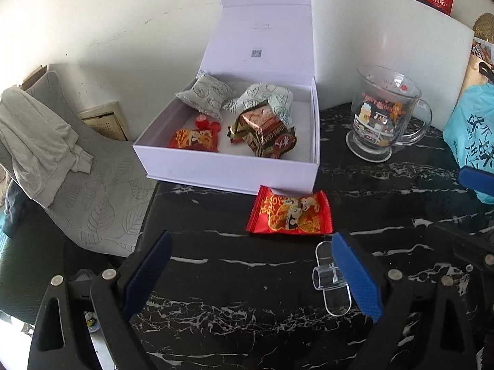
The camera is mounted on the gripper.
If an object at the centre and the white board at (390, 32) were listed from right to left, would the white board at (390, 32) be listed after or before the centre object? Before.
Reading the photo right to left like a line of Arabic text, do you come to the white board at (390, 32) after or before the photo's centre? Before.
